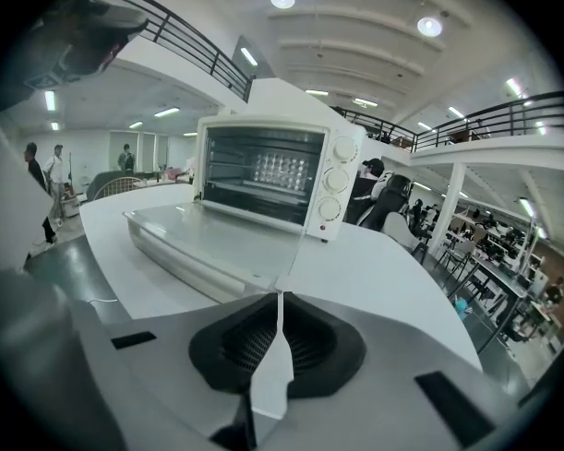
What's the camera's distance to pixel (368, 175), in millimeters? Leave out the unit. 1385
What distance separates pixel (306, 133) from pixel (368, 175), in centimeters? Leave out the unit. 148.7
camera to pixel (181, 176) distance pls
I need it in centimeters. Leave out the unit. 227.4
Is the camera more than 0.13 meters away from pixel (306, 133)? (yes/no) yes
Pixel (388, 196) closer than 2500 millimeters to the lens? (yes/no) yes
